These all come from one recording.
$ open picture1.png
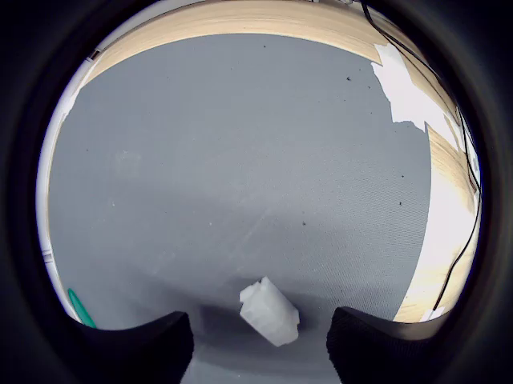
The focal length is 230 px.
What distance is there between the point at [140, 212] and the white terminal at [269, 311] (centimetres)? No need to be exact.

8

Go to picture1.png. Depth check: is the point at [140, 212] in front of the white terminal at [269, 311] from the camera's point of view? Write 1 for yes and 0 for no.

0

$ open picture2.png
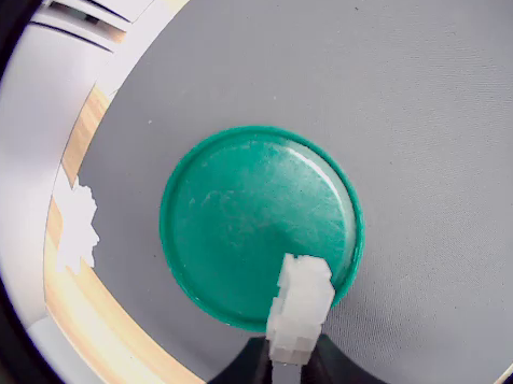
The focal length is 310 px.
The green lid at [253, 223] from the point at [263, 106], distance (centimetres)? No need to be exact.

5

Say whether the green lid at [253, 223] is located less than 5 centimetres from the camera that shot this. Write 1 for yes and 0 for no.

0

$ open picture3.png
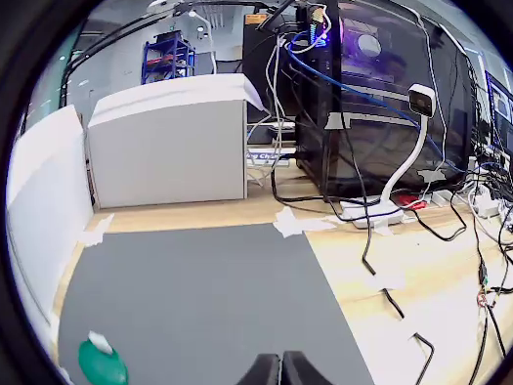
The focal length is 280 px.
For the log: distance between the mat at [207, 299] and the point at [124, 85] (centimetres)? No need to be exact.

482

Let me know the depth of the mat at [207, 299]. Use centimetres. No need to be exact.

30

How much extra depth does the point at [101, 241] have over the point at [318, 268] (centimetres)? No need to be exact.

5

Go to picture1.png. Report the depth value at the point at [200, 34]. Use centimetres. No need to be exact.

10

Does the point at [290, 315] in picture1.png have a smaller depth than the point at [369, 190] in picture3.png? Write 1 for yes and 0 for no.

1

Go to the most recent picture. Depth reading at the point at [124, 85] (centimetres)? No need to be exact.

389

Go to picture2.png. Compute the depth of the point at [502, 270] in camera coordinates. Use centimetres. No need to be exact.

9

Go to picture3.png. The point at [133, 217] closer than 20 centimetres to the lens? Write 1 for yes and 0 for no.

0

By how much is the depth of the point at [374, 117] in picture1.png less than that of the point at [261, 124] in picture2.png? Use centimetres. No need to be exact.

3

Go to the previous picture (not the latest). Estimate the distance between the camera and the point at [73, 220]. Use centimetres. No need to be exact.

16

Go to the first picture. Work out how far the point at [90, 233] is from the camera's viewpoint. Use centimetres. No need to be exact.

10

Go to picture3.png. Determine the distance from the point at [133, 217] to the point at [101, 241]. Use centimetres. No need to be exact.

10

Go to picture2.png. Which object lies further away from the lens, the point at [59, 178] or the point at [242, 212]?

point at [59, 178]

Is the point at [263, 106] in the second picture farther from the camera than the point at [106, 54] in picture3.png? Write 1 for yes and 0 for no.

0

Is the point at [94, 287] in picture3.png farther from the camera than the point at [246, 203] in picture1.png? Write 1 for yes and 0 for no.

1

